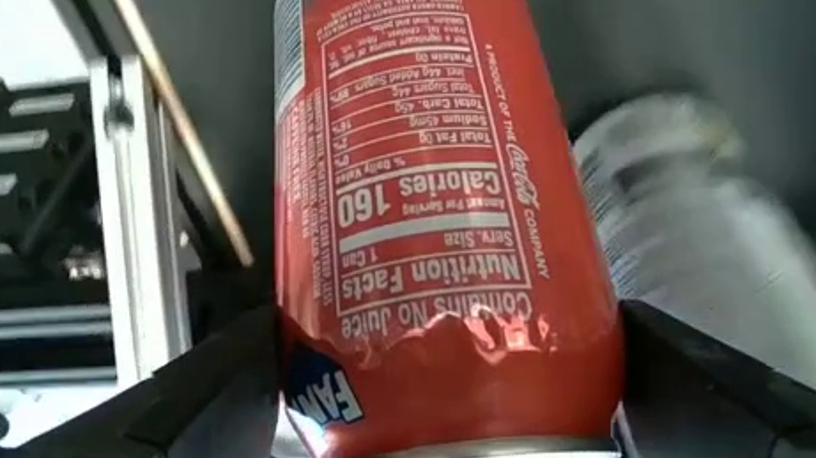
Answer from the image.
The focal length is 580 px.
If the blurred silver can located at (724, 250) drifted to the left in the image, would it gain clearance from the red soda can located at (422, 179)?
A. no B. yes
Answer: A
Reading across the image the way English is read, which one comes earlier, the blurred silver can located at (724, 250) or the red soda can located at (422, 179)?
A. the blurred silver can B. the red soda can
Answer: B
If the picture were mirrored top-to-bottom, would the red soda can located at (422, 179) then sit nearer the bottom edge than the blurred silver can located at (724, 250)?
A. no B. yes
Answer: B
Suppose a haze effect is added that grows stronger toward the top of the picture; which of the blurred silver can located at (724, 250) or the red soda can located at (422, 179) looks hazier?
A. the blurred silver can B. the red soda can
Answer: B
